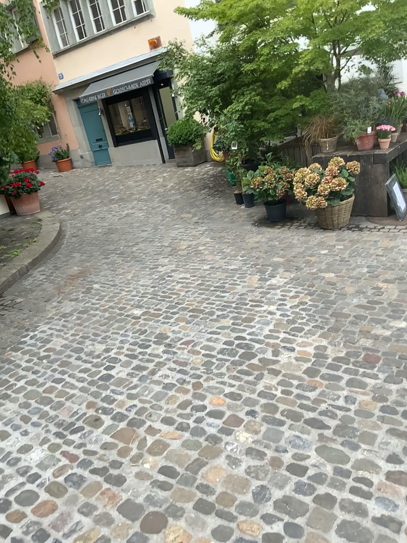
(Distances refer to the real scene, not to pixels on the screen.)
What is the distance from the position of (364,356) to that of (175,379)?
3.72ft

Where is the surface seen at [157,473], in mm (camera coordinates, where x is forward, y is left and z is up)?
(2074, 210, -955)

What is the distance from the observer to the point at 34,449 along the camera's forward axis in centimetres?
239

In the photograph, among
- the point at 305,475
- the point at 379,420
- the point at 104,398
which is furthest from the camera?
the point at 104,398

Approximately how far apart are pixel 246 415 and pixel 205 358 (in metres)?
0.65

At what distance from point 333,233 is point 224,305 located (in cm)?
188

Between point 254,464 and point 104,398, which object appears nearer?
point 254,464

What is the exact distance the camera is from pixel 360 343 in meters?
2.78

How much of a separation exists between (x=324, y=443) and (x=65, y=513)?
3.89 ft

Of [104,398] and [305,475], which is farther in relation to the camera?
[104,398]

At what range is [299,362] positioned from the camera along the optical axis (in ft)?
8.89

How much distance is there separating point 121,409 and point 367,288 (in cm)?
205

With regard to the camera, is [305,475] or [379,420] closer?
[305,475]

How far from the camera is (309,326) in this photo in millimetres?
3100

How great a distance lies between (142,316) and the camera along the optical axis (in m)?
3.73

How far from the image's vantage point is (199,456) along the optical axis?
2131mm

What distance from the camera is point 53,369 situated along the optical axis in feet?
10.4

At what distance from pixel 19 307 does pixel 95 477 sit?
2.73m

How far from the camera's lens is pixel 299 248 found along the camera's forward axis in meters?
4.59

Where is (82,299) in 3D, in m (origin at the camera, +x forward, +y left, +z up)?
(4.32, 1.15, -0.32)

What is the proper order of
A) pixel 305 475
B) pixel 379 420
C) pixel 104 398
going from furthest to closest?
1. pixel 104 398
2. pixel 379 420
3. pixel 305 475

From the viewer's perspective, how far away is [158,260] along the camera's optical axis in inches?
196

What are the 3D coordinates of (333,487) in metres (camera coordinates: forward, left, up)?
(1.83, -0.53, -0.90)
